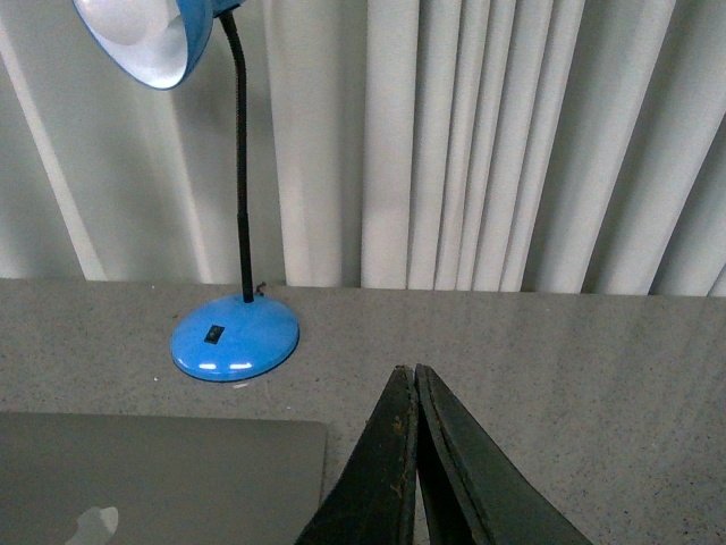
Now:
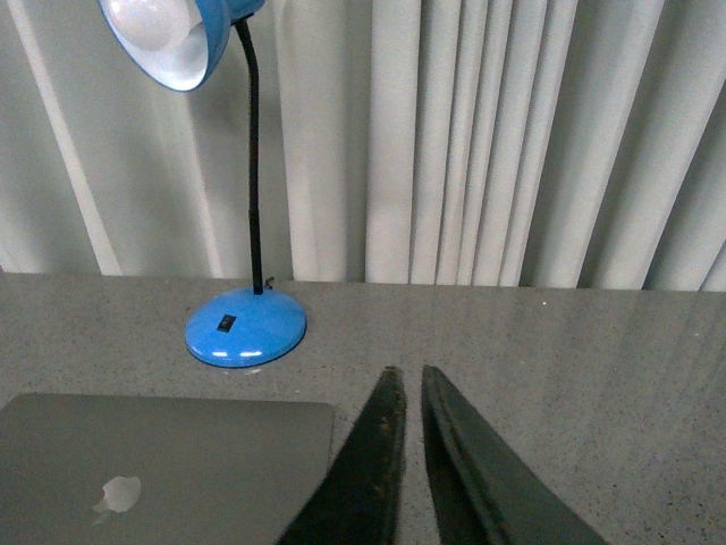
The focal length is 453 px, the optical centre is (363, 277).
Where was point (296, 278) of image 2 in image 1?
[289, 283]
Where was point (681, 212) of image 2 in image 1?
[689, 215]
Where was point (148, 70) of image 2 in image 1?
[124, 66]
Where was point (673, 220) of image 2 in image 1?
[681, 223]
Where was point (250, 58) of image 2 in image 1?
[236, 53]
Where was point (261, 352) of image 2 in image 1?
[251, 364]
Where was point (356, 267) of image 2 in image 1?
[352, 272]
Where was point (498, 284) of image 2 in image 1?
[499, 289]
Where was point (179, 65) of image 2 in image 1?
[159, 60]
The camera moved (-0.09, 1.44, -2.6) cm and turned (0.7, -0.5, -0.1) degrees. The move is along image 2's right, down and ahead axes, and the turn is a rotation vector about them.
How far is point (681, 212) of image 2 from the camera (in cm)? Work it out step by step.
In image 1: (689, 215)
Lens distortion: small
Without the rotation = (689, 215) rotated by (-0.7, 0.5, 0.1) degrees = (695, 221)
Parallax in x = 695 - 681 = 14 px
Pixels from centre = 695 - 363 = 332 px
Depth = (focal length * move right - pixels from centre * move ahead) / parallax = (453 * (-0.09) - 332 * (-2.6)) / 14 = (-40.77 - (-863.2)) / 14 = 822.43 / 14 = 58.7 cm
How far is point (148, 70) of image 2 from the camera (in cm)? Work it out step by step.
In image 1: (124, 66)
Lens distortion: small
Without the rotation = (124, 66) rotated by (-0.7, 0.5, 0.1) degrees = (131, 73)
Parallax in x = 131 - 148 = -17 px
Pixels from centre = 131 - 363 = -232 px
Depth = (focal length * move right - pixels from centre * move ahead) / parallax = (453 * (-0.09) - (-232) * (-2.6)) / (-17) = (-40.77 - 603.2) / (-17) = -643.97 / (-17) = 37.9 cm
